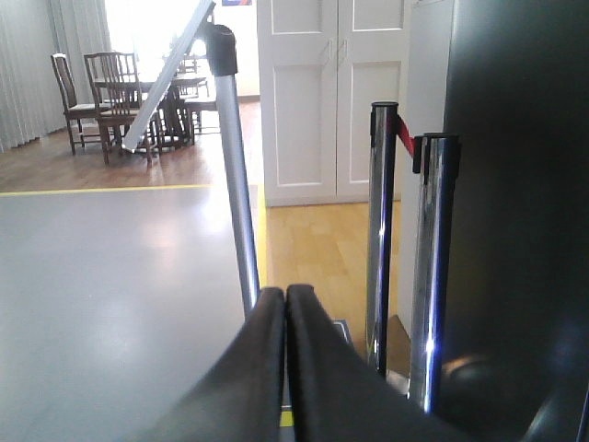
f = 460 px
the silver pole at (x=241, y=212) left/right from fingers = left 4 cm
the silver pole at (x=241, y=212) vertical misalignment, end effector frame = down 13 cm
